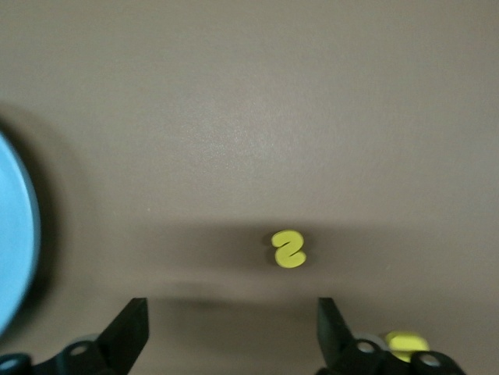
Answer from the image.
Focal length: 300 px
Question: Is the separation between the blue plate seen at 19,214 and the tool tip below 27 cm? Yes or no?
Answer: yes

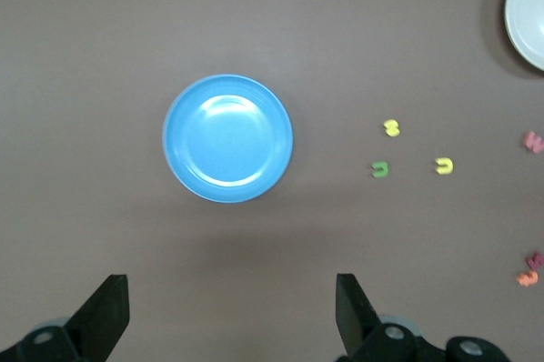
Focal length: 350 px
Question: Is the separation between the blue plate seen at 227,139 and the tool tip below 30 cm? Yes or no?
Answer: no

